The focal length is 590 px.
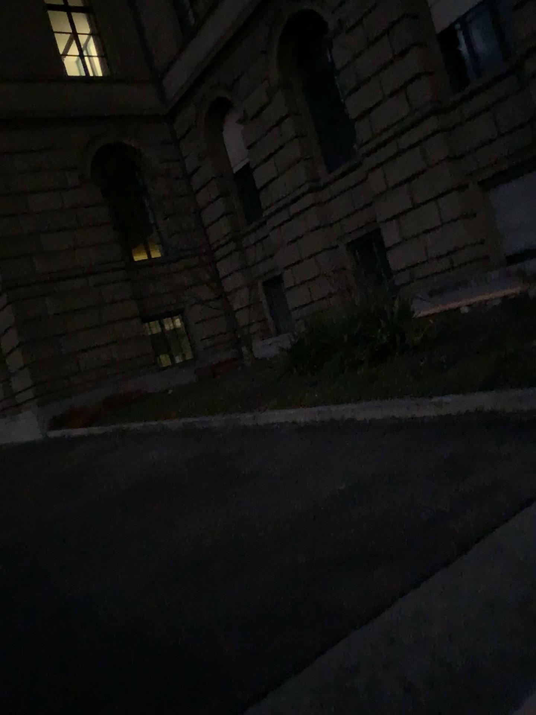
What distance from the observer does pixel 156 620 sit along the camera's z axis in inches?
87.7

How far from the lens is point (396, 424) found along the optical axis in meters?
4.43

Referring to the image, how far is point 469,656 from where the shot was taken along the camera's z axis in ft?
4.85

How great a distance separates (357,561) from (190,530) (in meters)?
1.30

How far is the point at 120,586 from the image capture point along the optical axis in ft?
8.86

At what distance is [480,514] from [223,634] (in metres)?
1.08

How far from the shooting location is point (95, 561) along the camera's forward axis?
320cm

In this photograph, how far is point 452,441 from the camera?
11.5ft

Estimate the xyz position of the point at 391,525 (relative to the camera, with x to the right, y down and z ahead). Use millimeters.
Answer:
(522, 736, 2486)

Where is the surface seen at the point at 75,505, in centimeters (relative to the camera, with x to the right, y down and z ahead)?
(-155, 126, 479)

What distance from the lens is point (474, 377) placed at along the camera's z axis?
4.41 meters

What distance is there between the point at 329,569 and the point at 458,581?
0.52 m

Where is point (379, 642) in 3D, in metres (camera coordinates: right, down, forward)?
(0.32, 0.82, 1.65)

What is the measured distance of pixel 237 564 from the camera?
256 centimetres

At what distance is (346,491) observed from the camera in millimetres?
3139
